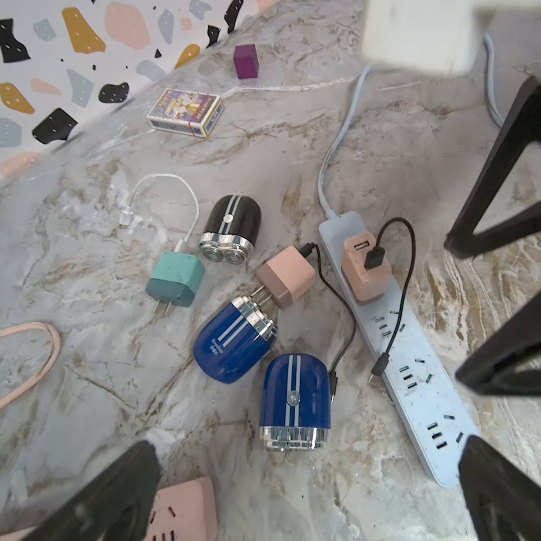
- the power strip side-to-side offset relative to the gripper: Right 9.6 cm
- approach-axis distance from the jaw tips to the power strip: 9.3 cm
